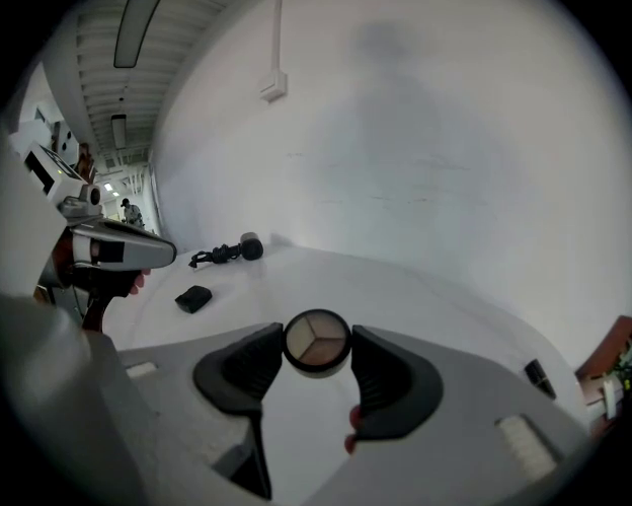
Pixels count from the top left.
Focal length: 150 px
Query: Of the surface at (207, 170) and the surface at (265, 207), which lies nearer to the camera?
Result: The surface at (265, 207)
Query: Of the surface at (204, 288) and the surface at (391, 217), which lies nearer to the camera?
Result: The surface at (204, 288)
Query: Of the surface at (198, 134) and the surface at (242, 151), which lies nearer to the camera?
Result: The surface at (242, 151)
